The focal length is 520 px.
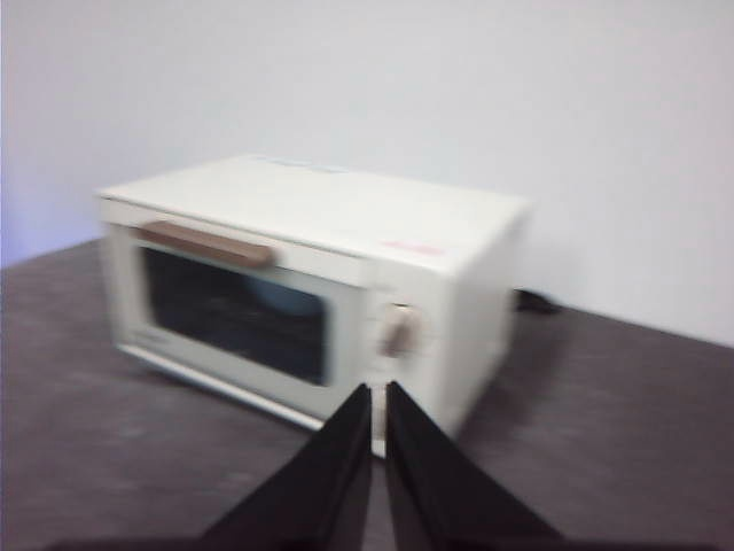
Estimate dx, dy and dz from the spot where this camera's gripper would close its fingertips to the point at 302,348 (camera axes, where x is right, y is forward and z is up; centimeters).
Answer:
(-6.3, 31.3, -3.3)

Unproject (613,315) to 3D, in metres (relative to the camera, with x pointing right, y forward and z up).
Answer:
(0.330, 0.724, -0.058)

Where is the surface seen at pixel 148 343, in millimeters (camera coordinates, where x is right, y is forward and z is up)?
(-239, 546, -74)

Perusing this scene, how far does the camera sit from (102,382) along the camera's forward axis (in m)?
0.548

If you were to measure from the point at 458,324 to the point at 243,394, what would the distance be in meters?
0.235

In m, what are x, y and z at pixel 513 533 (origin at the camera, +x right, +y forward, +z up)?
(0.017, 0.066, -0.033)

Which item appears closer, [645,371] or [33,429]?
[33,429]

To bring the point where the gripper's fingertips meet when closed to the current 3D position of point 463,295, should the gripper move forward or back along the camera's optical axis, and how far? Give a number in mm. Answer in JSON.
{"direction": "forward", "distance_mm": 241}

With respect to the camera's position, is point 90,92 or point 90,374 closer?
point 90,374

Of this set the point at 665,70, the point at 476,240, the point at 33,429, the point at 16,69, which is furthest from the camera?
the point at 16,69

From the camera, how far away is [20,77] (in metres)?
1.074

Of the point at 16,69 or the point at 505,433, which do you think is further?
the point at 16,69

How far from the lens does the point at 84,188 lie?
111.0 centimetres

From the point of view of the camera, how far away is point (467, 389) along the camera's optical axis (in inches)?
17.87

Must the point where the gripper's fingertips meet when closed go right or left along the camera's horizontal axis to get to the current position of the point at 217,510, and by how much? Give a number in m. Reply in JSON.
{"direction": "left", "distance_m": 0.125}

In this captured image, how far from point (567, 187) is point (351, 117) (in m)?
0.325

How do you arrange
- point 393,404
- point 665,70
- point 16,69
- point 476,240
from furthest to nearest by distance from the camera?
point 16,69 > point 665,70 > point 476,240 > point 393,404

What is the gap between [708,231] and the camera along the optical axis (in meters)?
0.633

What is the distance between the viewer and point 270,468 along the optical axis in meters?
0.448

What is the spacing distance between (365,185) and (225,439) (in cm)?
28.1

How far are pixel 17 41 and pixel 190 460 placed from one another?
1.034 m

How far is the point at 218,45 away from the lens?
0.829m

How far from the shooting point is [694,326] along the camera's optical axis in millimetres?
680

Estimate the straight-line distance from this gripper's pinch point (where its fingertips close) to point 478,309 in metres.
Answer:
0.302

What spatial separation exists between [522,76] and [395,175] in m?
0.222

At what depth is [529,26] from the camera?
639 millimetres

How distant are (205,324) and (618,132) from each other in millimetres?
530
